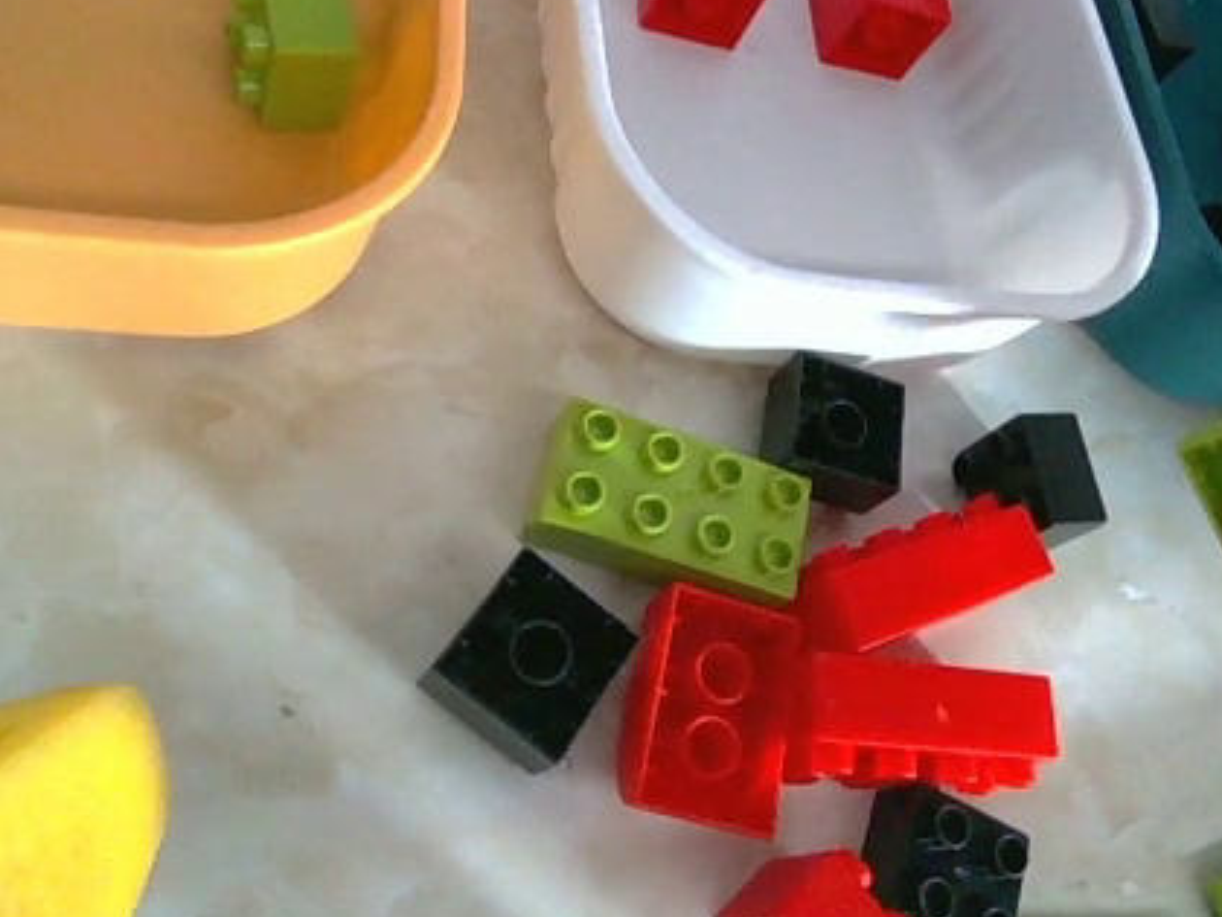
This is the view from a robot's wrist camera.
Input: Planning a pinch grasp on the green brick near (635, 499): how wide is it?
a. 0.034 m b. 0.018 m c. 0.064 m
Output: a
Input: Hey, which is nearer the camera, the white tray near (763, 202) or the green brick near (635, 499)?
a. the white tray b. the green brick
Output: b
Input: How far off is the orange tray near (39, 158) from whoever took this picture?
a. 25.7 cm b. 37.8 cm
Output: a
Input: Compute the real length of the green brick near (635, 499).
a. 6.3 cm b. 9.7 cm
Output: a
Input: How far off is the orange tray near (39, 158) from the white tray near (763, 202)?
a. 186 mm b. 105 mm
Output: a
